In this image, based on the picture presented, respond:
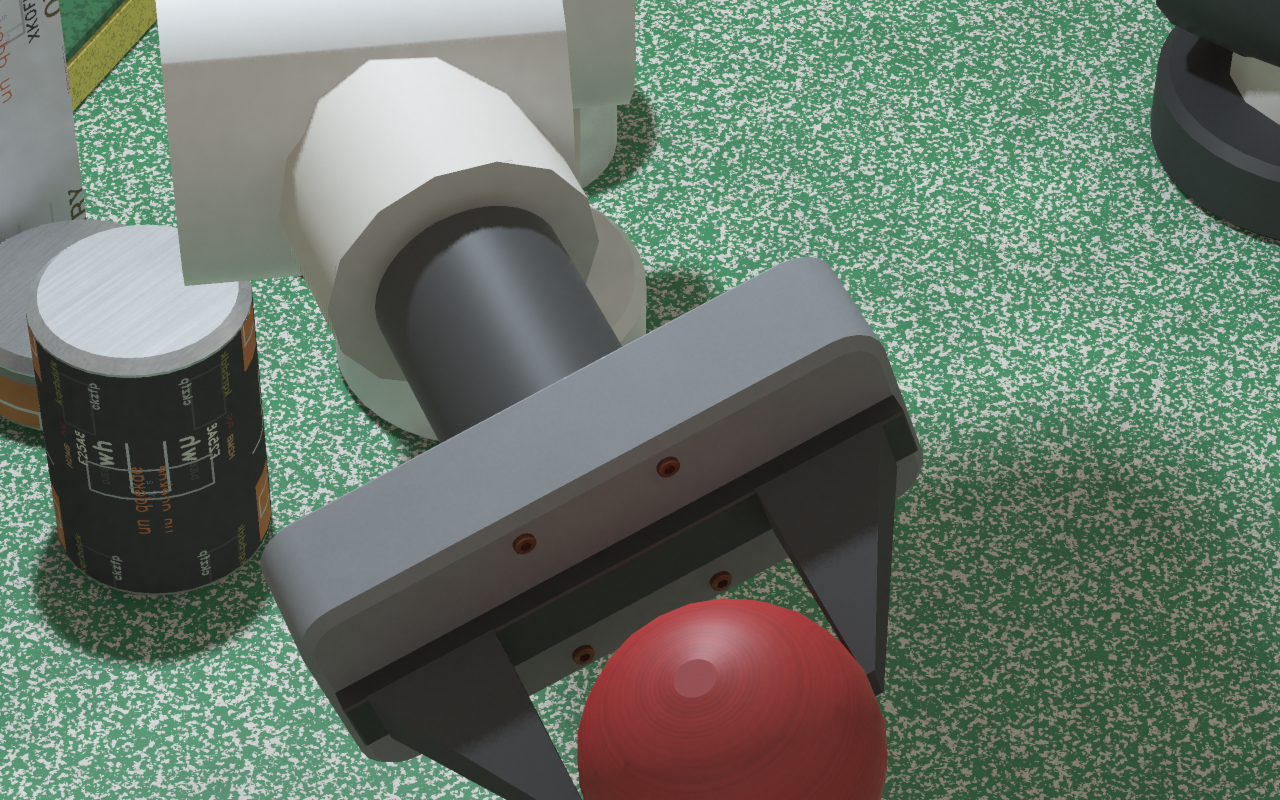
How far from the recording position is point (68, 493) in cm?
123.8

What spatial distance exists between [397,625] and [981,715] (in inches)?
19.04

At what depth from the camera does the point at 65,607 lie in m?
1.257

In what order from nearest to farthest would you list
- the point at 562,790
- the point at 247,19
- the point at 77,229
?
1. the point at 562,790
2. the point at 247,19
3. the point at 77,229

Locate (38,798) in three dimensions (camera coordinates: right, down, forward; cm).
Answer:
(-19.5, 12.9, 119.5)

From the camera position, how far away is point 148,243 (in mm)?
1227

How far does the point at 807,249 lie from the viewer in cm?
139.4

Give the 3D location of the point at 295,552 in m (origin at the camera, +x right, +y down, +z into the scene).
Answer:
(-0.072, 0.032, 0.775)

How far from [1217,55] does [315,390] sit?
375 millimetres

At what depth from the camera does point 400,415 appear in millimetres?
1312

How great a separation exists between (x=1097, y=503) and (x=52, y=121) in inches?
15.87

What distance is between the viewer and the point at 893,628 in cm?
125.2

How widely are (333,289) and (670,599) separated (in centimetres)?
10.7

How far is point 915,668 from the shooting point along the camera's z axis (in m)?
1.238

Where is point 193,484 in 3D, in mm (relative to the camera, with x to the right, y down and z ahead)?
(-148, 28, 1225)

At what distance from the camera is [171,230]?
1.232 metres

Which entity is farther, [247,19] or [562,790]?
[247,19]

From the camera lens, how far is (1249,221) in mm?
1395

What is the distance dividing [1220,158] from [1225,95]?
0.109 feet

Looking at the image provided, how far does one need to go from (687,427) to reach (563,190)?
0.096 metres

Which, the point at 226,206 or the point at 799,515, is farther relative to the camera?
the point at 226,206

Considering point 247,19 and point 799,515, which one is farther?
point 247,19

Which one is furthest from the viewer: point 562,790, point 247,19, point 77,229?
point 77,229
